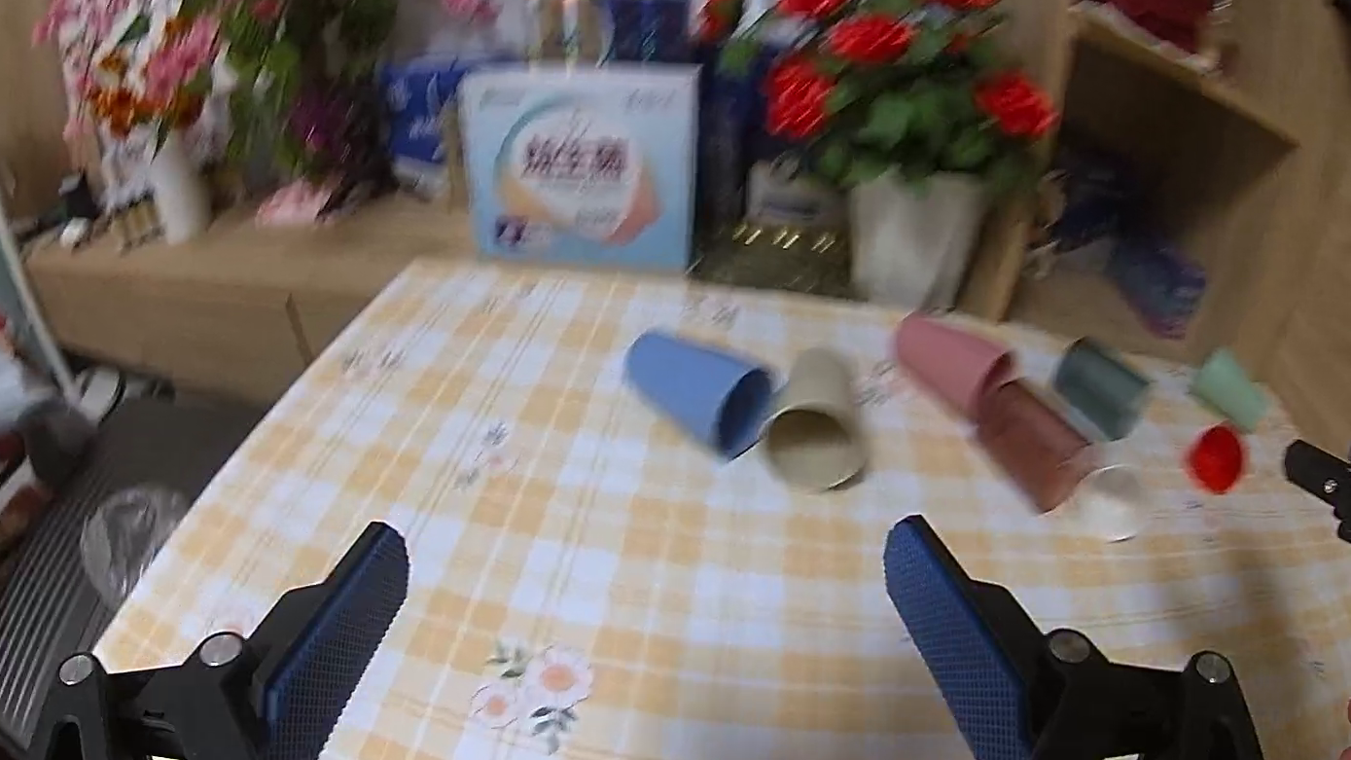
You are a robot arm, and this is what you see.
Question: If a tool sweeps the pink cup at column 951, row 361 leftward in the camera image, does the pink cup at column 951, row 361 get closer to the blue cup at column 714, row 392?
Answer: Yes

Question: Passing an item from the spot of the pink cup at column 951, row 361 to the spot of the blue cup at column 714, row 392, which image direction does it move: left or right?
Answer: Left

